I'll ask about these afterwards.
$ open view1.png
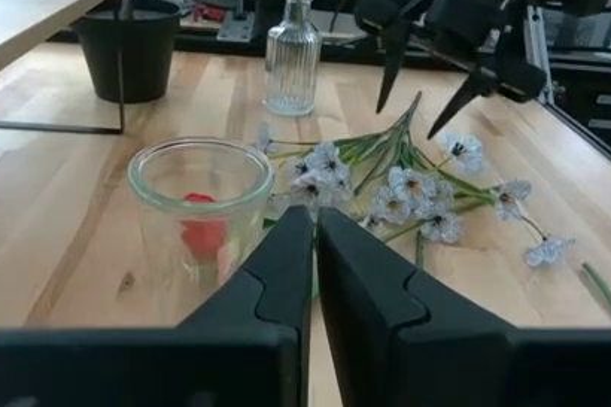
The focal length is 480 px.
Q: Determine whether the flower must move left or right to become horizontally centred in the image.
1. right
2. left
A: 2
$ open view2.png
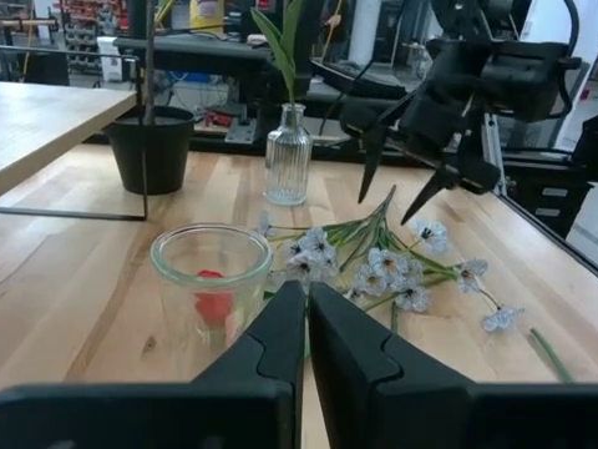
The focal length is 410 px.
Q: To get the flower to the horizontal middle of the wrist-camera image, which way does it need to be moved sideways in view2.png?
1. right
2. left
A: 2
